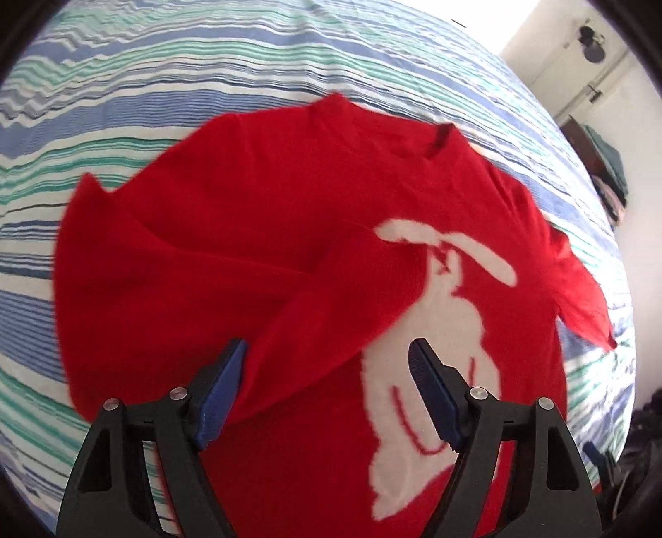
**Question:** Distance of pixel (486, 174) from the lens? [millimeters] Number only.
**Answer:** 217

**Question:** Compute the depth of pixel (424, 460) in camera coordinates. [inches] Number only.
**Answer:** 4

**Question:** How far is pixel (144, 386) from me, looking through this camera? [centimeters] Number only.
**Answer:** 9

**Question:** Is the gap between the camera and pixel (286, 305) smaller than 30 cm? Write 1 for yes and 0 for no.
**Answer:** 1

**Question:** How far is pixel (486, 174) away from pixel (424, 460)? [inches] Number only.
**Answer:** 10

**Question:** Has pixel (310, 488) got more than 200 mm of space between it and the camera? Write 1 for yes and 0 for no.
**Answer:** 0

